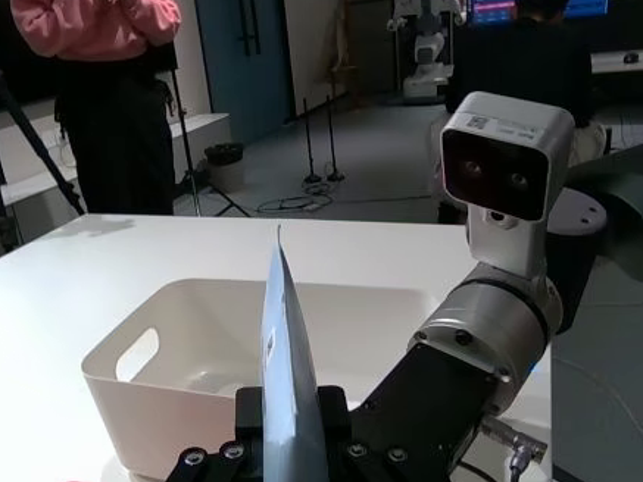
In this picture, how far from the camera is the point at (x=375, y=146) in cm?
I'd estimate 440 centimetres.
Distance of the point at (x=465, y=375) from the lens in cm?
The depth is 28 centimetres.
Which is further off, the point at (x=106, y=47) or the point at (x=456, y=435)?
The point at (x=106, y=47) is farther.
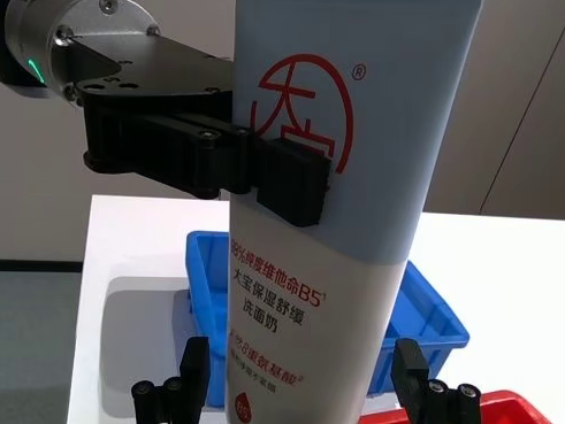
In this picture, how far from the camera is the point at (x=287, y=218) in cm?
I'd estimate 12 centimetres.
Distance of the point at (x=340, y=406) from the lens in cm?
The depth is 14 centimetres.
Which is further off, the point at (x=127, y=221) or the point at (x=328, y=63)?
The point at (x=127, y=221) is farther.
